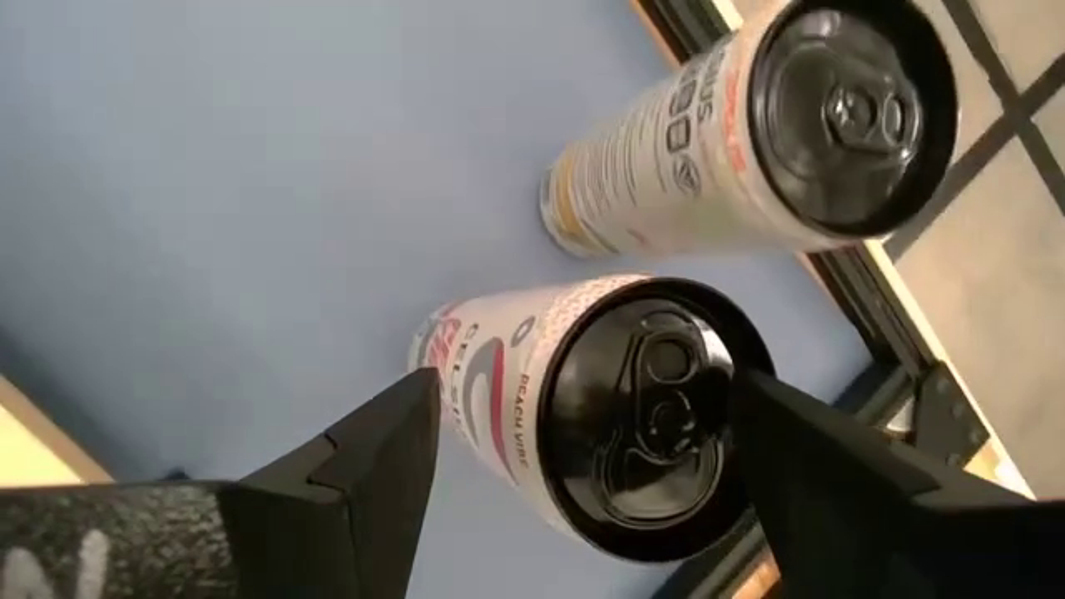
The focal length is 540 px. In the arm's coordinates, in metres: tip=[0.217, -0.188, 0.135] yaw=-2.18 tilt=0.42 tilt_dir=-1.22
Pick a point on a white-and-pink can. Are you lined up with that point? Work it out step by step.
White-and-pink can: pixel (641, 418)
Spot straight below the gripper: (593, 396)
Offset right in the image ≈ 0.003 m
Offset up in the image ≈ -0.001 m
Image right, in the arm's axes = (cos(yaw), sin(yaw)) = (cos(-2.18), sin(-2.18)) = (-0.572, -0.820)
Image up, in the arm's axes = (-sin(yaw), cos(yaw)) = (0.820, -0.572)
Move = offset right × image right + offset up × image up = 0.003 × (-0.572, -0.820) + (-0.001) × (0.820, -0.572) = (-0.003, -0.002) m
Goal = tip + move = (0.217, -0.188) + (-0.003, -0.002) = (0.214, -0.190) m
Length of the move = √((-0.003)² + (-0.002)²) = 0.004 m
Lined up (within 0.02 m)? 0.004 < 0.02, so yes
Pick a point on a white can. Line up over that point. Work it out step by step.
White can: pixel (782, 117)
Spot straight below the gripper: (593, 396)
Offset right in the image ≈ 0.040 m
Offset up in the image ≈ 0.057 m
Image right, in the arm's axes = (cos(yaw), sin(yaw)) = (cos(-2.18), sin(-2.18)) = (-0.572, -0.820)
Image up, in the arm's axes = (-sin(yaw), cos(yaw)) = (0.820, -0.572)
Move = offset right × image right + offset up × image up = 0.040 × (-0.572, -0.820) + 0.057 × (0.820, -0.572) = (0.024, -0.065) m
Goal = tip + move = (0.217, -0.188) + (0.024, -0.065) = (0.241, -0.253) m
Length of the move = √(0.024² + (-0.065)²) = 0.069 m
Lined up already (within 0.02 m)? 0.069 ≥ 0.02, so no
